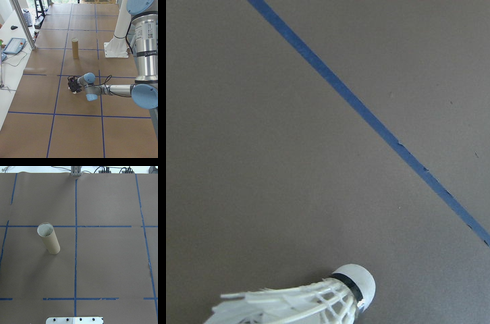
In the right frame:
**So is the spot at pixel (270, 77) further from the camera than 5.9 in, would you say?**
yes

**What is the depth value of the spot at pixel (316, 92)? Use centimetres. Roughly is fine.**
It's about 22 cm away.

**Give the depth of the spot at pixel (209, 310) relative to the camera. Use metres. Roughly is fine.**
I'd say 0.16 m.

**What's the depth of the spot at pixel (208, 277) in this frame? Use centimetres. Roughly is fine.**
The spot at pixel (208, 277) sits about 17 cm away.

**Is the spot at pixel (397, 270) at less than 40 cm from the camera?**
yes

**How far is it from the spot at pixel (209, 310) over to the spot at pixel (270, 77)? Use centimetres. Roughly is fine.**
approx 14 cm

